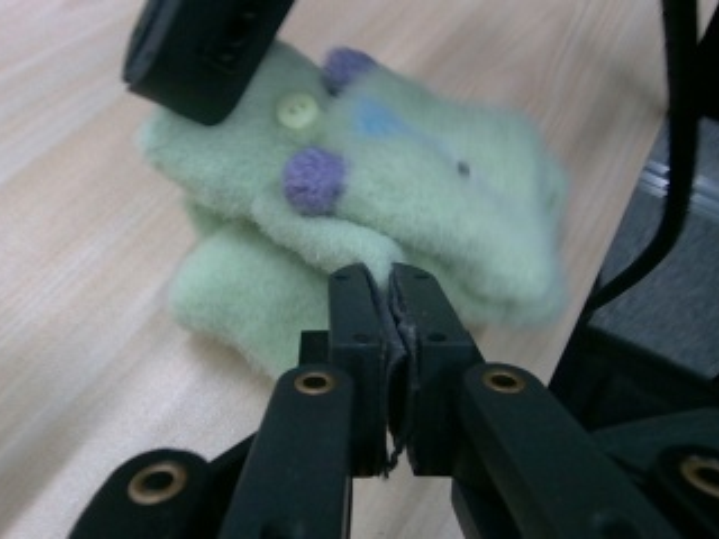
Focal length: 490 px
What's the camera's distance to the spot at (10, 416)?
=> 5.1in
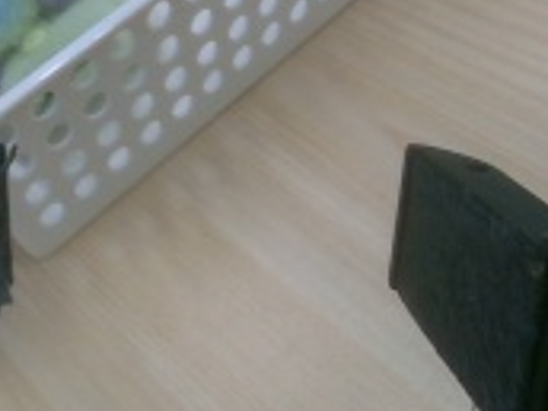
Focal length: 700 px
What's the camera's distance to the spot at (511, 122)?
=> 10.1in
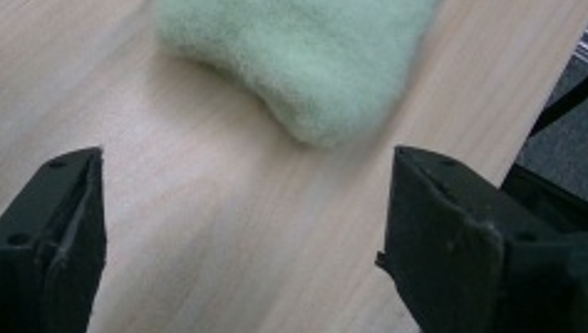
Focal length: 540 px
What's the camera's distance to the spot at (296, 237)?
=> 5.5in
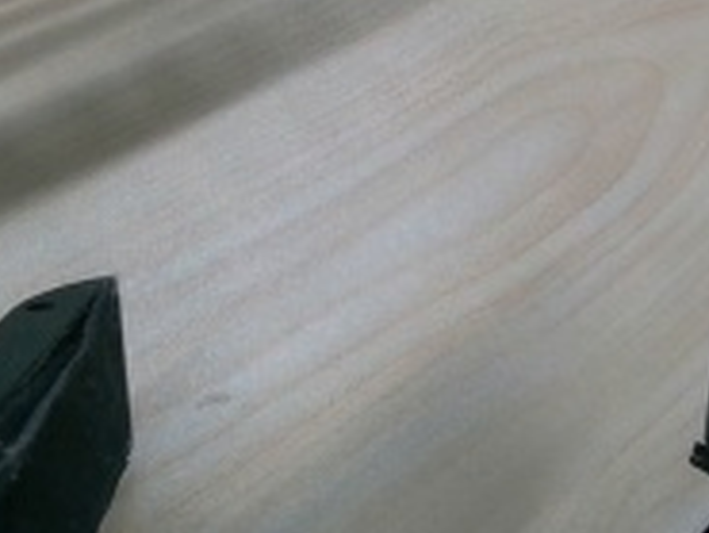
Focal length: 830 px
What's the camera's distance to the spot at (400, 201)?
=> 5.3in
